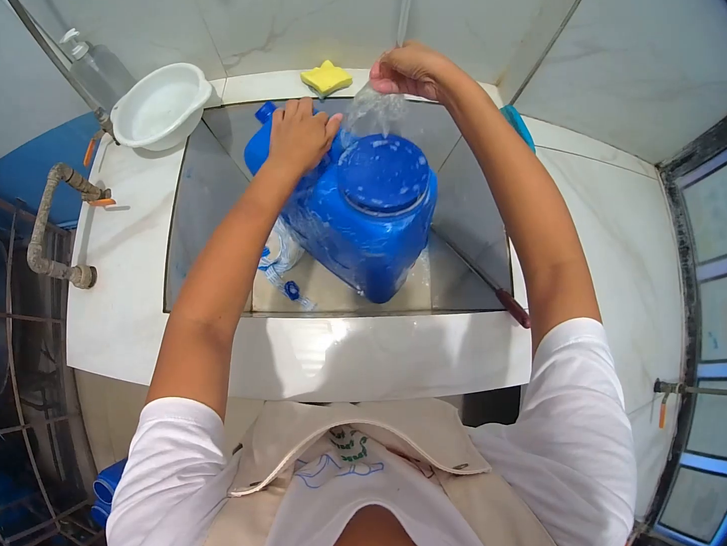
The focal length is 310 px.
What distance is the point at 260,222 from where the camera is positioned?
0.309 m

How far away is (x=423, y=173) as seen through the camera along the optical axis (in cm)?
37.8

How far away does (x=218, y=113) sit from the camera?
525 mm

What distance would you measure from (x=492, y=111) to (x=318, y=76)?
15.29 inches

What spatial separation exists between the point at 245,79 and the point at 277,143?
312 millimetres

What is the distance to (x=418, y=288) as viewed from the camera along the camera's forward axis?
890mm

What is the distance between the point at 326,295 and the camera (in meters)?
0.871

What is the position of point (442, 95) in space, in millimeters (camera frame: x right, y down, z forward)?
(88, -185, 282)

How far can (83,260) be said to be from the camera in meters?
0.428

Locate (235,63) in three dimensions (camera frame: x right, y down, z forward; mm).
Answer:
(-244, -419, 475)

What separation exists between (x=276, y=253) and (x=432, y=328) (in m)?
0.554

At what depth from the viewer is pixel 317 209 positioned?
448 millimetres

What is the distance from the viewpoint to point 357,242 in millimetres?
432

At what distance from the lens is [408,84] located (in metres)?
0.322

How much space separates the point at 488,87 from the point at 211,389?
758 mm

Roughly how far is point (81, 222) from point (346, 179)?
565mm

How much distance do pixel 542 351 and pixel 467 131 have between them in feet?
0.718

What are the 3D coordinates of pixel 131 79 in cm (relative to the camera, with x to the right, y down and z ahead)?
(-46.9, -40.7, 41.0)
